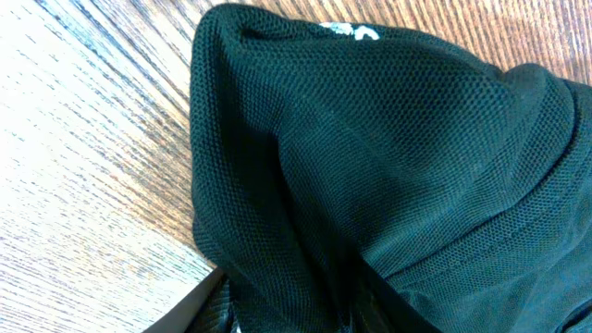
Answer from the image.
How should I move, left or right, to get my gripper in line with the dark garment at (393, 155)?
Answer: right
I want to point straight at the dark garment. In my camera view, up or down?
Answer: up
